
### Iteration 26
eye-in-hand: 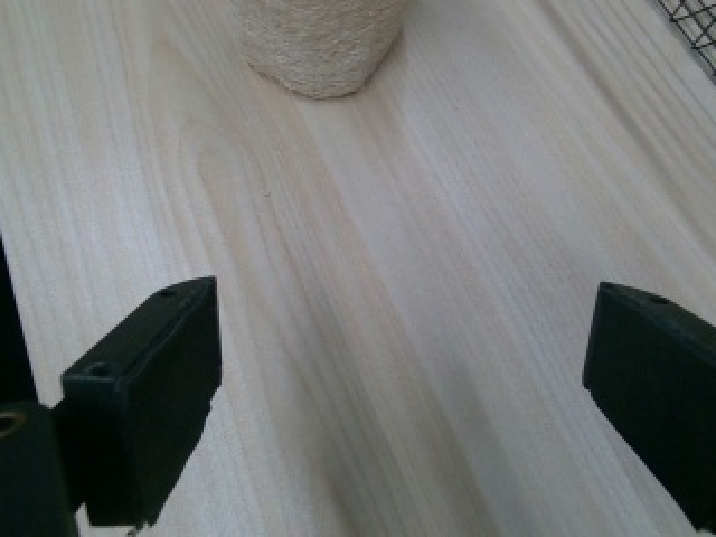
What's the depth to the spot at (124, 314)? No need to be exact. about 0.15 m
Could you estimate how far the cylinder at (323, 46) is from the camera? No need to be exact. about 0.15 m
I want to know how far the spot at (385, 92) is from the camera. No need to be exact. about 0.17 m

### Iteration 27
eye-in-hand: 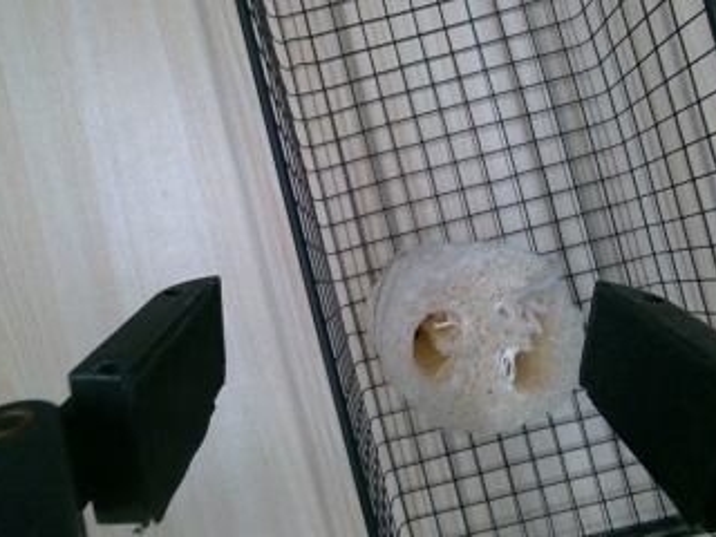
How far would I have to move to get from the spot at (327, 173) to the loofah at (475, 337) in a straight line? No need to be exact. about 0.12 m
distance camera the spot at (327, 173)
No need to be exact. about 0.23 m
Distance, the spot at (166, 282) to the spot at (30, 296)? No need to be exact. about 0.07 m
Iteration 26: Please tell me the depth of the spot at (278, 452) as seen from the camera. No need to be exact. about 0.14 m
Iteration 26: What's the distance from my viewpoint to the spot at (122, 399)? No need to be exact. about 0.06 m
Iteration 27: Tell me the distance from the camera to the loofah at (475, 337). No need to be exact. about 0.15 m
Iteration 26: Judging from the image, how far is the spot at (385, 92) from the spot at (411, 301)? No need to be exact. about 0.08 m
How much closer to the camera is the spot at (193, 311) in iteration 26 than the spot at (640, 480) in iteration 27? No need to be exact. 0.14 m
